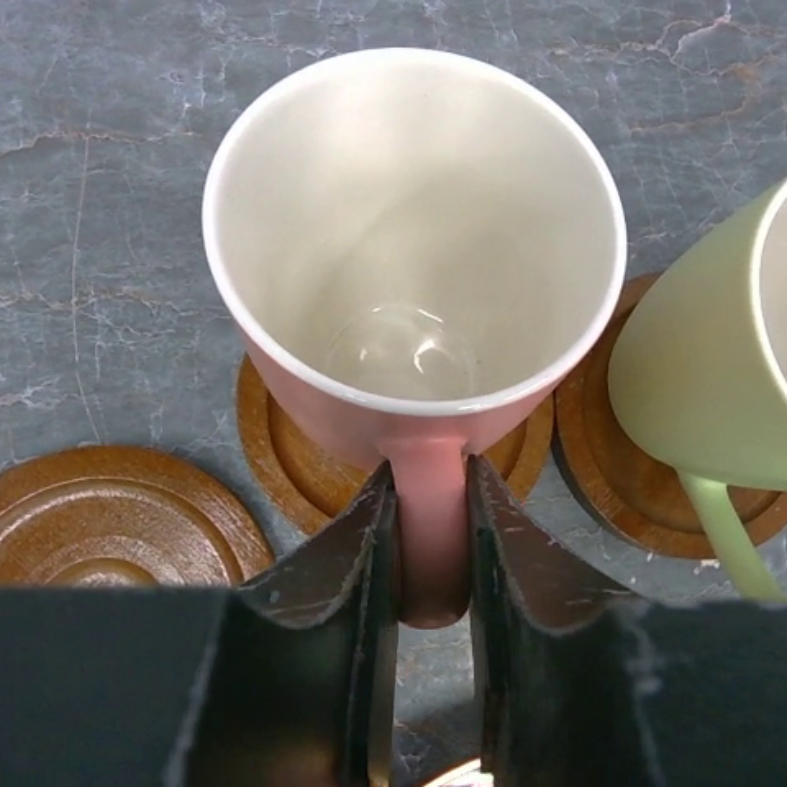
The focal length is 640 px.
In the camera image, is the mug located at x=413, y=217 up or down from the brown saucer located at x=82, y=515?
Up.
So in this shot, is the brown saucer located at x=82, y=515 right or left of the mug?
Left.
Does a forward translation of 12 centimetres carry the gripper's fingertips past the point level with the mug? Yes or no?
Yes.
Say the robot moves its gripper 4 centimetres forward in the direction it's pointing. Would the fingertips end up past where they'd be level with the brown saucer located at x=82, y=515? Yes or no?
Yes.
